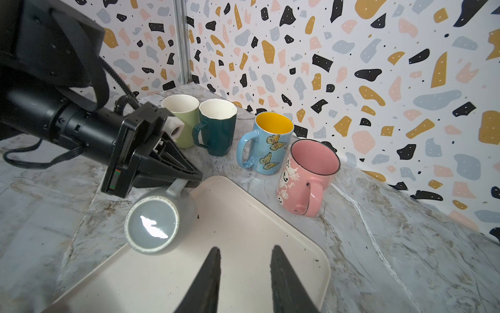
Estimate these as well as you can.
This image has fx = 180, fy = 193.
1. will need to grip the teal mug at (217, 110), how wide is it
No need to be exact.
3 inches
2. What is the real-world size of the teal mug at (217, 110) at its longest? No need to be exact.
5 inches
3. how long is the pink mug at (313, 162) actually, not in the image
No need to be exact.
5 inches
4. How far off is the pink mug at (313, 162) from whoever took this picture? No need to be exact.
14 inches
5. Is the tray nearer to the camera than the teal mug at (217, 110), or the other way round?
The tray
